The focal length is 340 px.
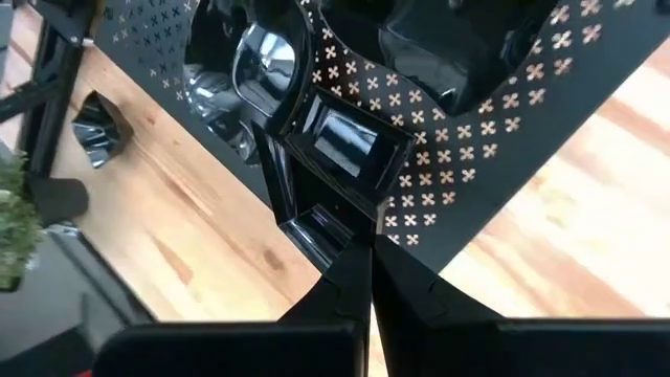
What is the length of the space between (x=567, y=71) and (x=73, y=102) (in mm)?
675

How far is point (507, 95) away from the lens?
162mm

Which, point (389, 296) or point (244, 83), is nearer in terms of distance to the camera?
point (389, 296)

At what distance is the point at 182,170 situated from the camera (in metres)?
0.473

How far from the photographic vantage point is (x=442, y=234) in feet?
0.608

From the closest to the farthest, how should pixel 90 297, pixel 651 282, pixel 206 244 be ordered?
1. pixel 651 282
2. pixel 206 244
3. pixel 90 297

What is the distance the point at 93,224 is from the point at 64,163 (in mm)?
120

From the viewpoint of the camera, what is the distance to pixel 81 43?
0.488m

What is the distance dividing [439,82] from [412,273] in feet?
0.347

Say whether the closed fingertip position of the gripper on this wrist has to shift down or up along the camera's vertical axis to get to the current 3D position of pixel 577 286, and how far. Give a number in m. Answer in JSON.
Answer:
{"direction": "down", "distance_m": 0.067}

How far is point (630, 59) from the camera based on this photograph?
141 mm

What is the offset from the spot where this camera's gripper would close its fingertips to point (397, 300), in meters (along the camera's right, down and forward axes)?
(0.001, 0.005, -0.038)

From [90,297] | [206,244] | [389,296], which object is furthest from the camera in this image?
[90,297]

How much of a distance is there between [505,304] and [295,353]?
34.3 centimetres

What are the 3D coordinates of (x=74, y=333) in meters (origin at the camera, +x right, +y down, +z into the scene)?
(-0.528, 0.285, 0.664)

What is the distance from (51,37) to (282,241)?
0.483 meters

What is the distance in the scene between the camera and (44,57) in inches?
20.81

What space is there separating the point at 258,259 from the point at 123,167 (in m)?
0.276

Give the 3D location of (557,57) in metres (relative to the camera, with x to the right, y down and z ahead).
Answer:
(0.097, -0.060, 0.151)

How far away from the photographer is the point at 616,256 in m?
0.280

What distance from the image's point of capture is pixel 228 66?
202 millimetres

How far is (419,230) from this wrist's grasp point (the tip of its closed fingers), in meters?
0.088

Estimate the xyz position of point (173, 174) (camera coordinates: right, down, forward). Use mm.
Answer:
(-240, -21, 482)

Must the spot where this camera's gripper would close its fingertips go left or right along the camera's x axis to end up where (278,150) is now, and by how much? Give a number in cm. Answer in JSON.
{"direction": "left", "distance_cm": 4.6}

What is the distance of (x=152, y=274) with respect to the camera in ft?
1.758

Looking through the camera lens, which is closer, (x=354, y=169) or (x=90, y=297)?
(x=354, y=169)

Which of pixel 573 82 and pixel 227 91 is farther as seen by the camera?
pixel 227 91
